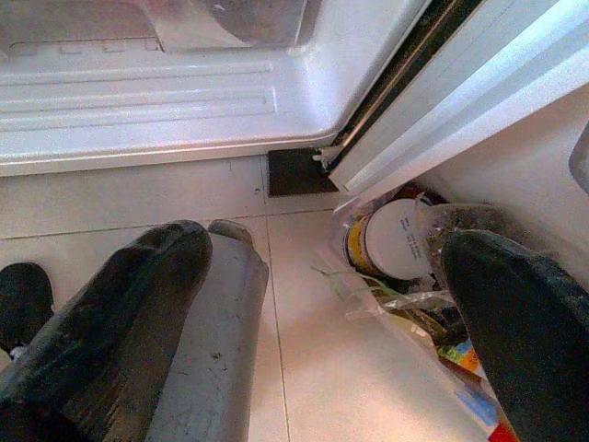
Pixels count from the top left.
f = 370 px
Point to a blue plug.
can't see any blue plug
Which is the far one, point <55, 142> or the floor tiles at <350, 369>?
the floor tiles at <350, 369>
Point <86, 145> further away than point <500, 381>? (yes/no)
yes
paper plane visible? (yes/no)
no
